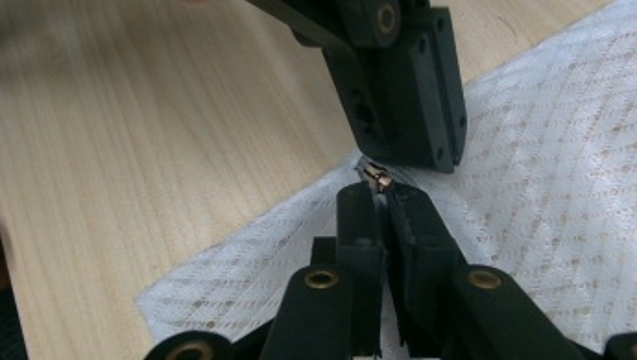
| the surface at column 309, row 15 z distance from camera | 7 centimeters |
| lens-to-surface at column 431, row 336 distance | 6 centimeters |
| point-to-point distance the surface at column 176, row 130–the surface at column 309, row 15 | 9 centimeters |
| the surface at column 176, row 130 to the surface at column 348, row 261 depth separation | 8 centimeters |
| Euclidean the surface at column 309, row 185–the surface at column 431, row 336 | 7 centimeters |
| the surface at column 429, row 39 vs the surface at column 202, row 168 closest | the surface at column 429, row 39 |
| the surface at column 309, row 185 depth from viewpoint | 12 centimeters |
